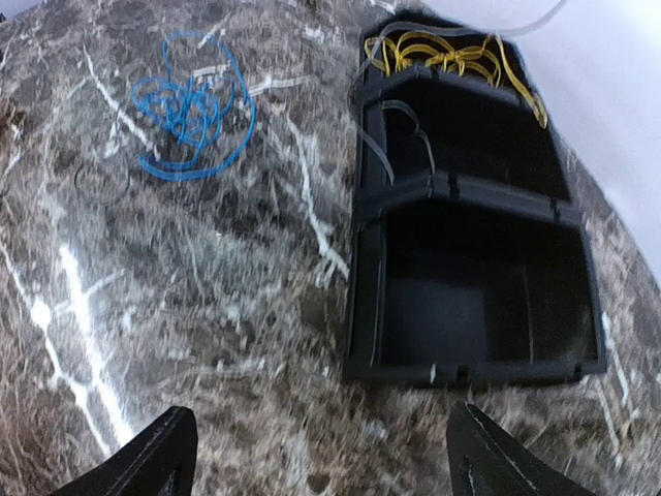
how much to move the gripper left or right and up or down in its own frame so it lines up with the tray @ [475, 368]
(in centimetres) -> 8.1 to the right, 4.2 down
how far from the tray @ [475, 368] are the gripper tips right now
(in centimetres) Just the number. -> 11.1
